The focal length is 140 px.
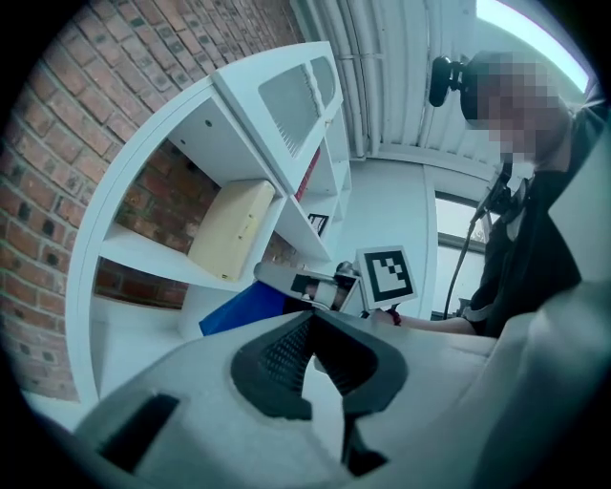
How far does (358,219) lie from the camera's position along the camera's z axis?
1.350 m

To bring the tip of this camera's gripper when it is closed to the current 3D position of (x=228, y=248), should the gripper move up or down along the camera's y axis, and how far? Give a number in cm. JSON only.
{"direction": "up", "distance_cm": 4.1}

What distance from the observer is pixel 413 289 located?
13.7 cm

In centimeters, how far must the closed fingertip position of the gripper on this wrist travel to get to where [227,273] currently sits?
22.3

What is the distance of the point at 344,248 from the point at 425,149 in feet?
5.688

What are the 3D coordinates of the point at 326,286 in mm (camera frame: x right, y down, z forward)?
(21, 49, 160)

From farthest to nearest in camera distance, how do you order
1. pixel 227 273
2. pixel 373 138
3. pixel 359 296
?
pixel 373 138, pixel 227 273, pixel 359 296

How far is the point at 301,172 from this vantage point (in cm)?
37.4

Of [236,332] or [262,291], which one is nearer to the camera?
[236,332]

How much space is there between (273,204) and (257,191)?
0.069 m

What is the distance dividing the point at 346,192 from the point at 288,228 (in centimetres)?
75.2

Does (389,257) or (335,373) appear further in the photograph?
(389,257)

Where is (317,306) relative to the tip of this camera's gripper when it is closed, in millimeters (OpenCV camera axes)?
(2, 19, 48)

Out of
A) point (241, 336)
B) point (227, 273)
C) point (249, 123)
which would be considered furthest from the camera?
point (227, 273)

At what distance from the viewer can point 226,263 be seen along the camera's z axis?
25.7 cm

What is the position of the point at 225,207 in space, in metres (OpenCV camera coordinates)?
(-0.198, -0.084, 0.313)

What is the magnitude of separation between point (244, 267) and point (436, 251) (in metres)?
1.495

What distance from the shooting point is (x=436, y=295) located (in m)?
1.179

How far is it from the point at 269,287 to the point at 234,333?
10.5 centimetres

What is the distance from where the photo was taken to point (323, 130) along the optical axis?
1.435 feet

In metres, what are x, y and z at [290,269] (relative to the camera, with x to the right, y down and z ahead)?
(-0.021, 0.032, 0.168)

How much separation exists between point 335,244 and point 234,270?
82.6 centimetres

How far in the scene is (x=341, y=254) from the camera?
4.126 feet

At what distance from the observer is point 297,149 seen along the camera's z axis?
35.1cm

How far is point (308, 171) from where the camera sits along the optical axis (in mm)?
485

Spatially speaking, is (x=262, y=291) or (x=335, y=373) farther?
(x=262, y=291)

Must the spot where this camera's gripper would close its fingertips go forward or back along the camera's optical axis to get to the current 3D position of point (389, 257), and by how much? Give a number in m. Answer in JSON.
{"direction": "forward", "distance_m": 0.043}
